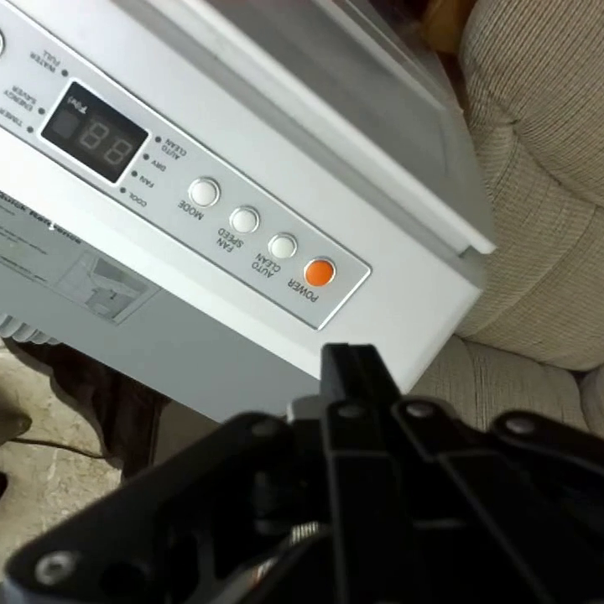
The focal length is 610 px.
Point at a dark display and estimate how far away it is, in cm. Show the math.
Pixel: (91, 131)
Endpoints: (77, 158), (111, 107)
Span in the image = √((111 − 77)² + (158 − 107)²) = 61 px
Real span ≈ 2.9 cm
Distance from the camera = focal length × real span ÷ span in the image = 610 × 2.9 ÷ 61 = 29.0 cm
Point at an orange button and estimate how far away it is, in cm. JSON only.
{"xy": [318, 269], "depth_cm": 33.8}
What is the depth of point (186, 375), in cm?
43.6
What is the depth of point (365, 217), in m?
0.328
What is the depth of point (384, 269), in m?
0.345
